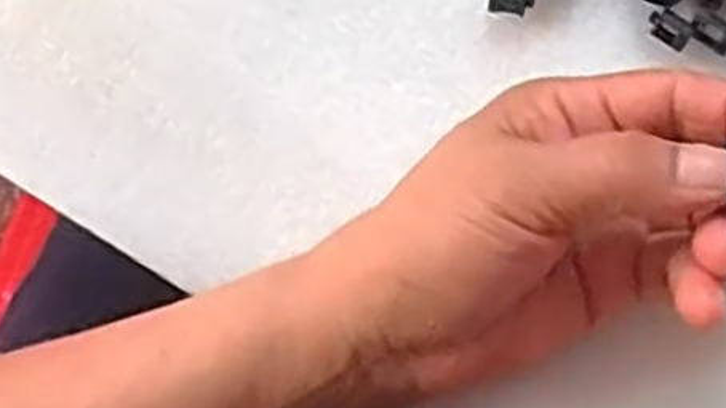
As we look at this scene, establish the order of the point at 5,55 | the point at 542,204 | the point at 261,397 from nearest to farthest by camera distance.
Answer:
1. the point at 542,204
2. the point at 261,397
3. the point at 5,55

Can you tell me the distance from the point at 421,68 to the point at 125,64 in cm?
9.3

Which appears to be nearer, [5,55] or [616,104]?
[616,104]

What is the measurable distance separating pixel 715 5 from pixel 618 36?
0.03m

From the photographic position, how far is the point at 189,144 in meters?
0.34

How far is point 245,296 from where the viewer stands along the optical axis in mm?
294

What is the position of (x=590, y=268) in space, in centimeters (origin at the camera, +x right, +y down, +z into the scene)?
(6.6, 1.9, 29.3)

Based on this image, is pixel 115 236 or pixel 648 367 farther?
pixel 115 236

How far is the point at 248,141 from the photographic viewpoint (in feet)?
1.10

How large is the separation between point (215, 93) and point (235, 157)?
0.071 ft

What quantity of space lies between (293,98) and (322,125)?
13mm

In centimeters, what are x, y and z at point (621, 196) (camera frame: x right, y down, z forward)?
(6.5, -0.2, 25.5)

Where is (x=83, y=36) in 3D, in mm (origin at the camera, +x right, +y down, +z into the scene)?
(-86, -53, 335)

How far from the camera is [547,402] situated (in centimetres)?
30.9

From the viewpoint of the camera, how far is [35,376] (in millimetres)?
298

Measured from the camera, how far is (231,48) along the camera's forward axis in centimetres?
33.6

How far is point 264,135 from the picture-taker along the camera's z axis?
0.34 m

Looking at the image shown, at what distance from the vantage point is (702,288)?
253 millimetres

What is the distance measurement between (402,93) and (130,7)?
0.09 meters

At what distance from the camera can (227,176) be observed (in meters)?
0.34

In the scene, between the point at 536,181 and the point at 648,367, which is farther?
the point at 648,367

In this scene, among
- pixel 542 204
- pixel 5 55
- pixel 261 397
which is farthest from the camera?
pixel 5 55

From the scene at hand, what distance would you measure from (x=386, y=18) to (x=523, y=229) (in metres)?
0.10
